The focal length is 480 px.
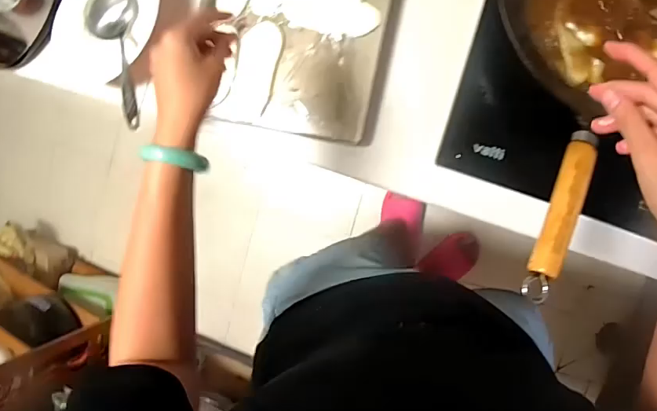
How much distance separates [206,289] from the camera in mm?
1575

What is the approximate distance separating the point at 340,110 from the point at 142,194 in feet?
1.087

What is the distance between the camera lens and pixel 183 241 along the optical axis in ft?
1.361

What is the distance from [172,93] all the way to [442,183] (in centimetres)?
37.0

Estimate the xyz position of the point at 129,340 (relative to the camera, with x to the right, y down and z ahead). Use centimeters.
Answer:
(-17.2, 11.4, 37.7)

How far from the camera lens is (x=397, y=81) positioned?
2.088 ft

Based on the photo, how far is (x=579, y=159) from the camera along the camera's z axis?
425 millimetres

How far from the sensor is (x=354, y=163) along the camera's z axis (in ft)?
2.156

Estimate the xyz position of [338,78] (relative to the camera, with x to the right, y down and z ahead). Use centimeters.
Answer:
(1.3, -17.7, 65.4)

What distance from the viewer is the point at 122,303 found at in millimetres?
389

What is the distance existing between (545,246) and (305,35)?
444 mm

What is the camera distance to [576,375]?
140.3 cm

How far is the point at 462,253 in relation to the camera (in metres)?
1.308

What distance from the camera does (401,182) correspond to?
63.6 centimetres

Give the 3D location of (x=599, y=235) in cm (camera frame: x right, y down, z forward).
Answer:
(37.6, 4.3, 59.5)
